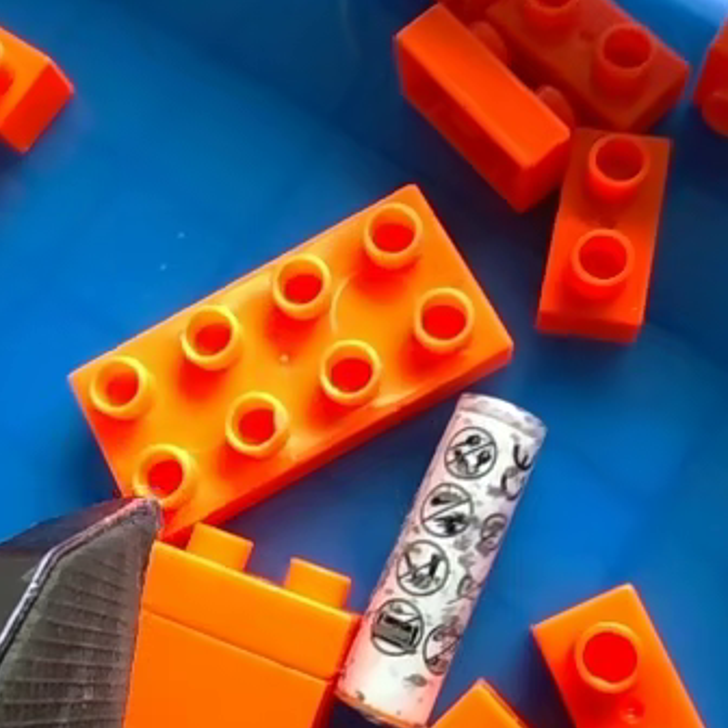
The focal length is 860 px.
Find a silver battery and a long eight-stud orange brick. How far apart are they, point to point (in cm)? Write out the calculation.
Silver battery: pixel (438, 562), depth: about 12.2 cm
Long eight-stud orange brick: pixel (291, 358), depth: about 13.4 cm
Difference across the image: about 3.8 cm
Depth difference = 13.4 - 12.2 = 1.2 cm
Straight-line distance = sqrt(difference across the image^2 + depth difference^2) = sqrt(3.8^2 + 1.2^2) = 4.0 cm
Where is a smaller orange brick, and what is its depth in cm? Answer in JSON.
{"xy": [638, 711], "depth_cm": 11.7}
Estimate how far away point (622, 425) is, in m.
0.14
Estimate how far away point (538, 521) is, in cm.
13.6
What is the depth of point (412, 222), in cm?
13.4
